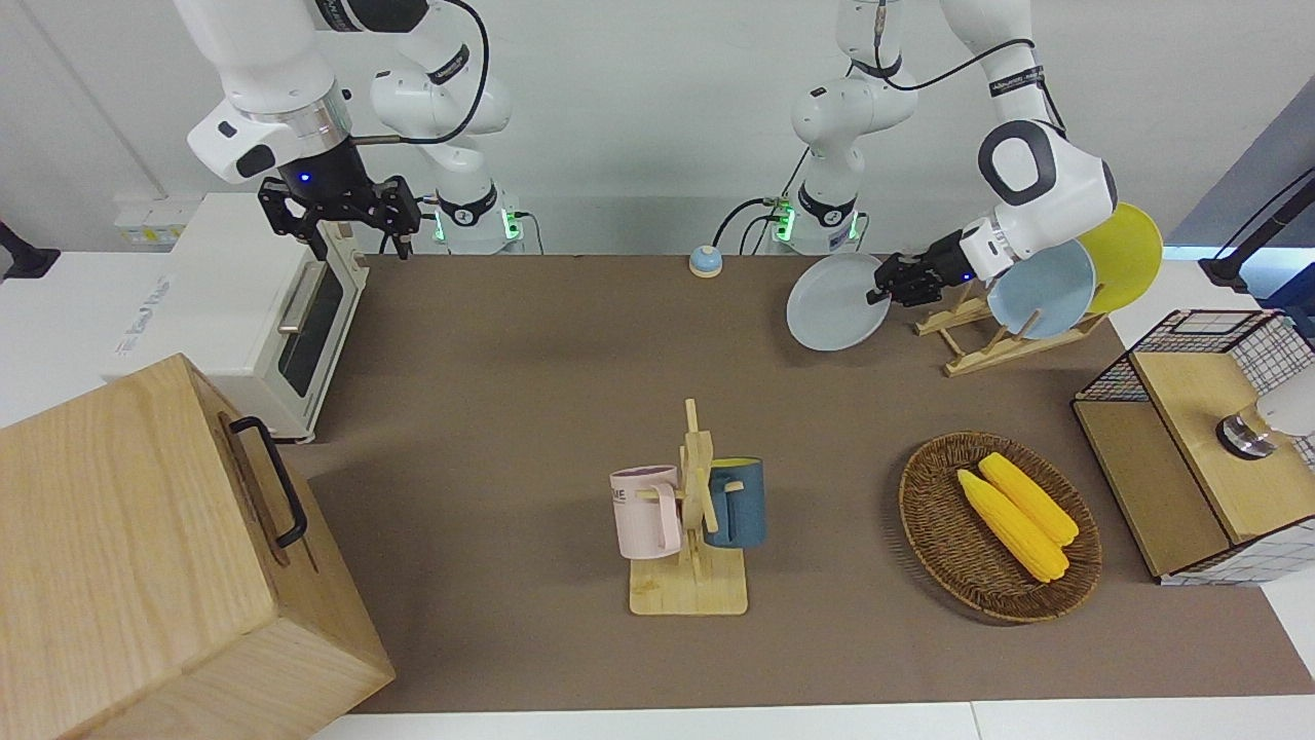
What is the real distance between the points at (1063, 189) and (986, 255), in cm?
11.7
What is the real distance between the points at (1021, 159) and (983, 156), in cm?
5.0
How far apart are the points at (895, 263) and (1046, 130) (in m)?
0.25
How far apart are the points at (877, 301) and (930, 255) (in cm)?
12.3
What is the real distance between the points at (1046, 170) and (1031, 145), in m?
0.04
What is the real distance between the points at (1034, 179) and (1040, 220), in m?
0.06
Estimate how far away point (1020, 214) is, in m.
0.85
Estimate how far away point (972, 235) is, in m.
0.85
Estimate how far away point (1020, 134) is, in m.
0.82
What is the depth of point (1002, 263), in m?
0.87
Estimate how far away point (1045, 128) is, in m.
0.82
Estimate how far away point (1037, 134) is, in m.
0.81
